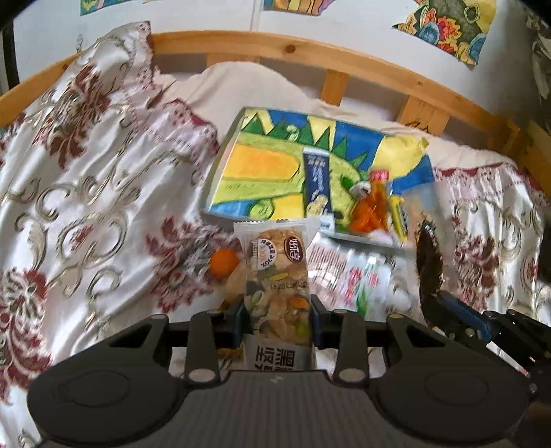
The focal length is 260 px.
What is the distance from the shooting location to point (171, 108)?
0.345 meters

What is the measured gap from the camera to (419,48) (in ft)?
1.275

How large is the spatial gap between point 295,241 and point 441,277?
0.114 meters

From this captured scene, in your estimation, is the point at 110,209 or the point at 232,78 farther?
the point at 232,78

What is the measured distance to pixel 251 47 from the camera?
0.415 m

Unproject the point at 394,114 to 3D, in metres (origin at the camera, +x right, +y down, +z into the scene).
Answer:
(0.271, -0.290, 0.496)

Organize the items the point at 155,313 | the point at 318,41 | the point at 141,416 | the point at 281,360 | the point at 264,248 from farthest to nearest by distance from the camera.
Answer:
the point at 318,41, the point at 155,313, the point at 264,248, the point at 281,360, the point at 141,416

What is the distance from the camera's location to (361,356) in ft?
0.223

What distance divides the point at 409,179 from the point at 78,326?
20.54 inches

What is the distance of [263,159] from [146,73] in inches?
12.16

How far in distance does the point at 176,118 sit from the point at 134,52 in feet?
0.617

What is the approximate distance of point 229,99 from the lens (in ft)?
1.368

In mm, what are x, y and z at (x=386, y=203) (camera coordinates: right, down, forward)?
(141, -46, 306)

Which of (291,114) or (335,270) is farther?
(291,114)

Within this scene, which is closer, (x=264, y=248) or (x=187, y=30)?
(x=264, y=248)

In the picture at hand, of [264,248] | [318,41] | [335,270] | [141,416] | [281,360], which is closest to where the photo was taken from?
[141,416]

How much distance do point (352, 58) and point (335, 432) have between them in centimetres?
55.9

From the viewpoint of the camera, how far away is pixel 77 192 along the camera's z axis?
0.278m

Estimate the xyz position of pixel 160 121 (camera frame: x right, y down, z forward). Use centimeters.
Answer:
(-18.2, -18.4, 33.9)

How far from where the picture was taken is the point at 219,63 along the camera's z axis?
410mm

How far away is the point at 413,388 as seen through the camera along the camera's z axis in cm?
4.9

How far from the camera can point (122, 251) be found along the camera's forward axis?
0.239m

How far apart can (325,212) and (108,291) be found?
285 millimetres
